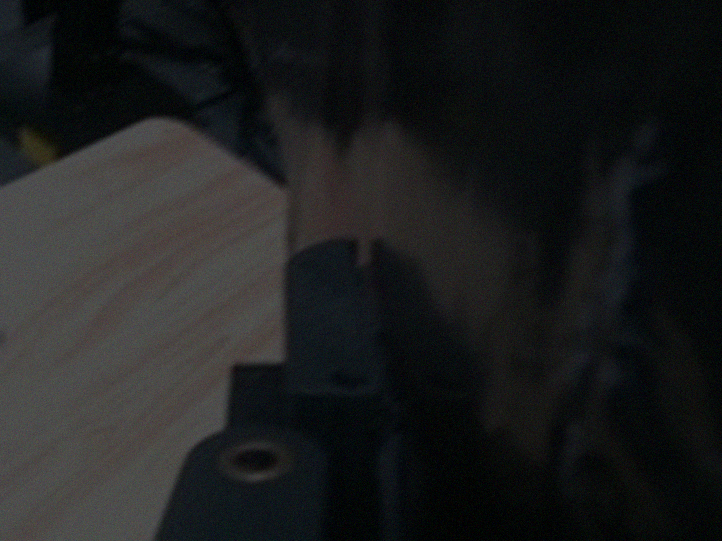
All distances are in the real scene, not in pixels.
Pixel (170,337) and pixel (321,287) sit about 423mm from each other.
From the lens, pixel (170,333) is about 515mm away.
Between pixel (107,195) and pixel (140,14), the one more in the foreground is pixel (107,195).
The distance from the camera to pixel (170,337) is 514mm.
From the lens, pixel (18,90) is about 1568mm away.
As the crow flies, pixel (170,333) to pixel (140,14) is 1515mm.
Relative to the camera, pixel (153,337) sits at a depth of 510mm.
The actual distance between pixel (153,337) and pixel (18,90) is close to 1219mm.
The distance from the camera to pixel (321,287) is 105mm.
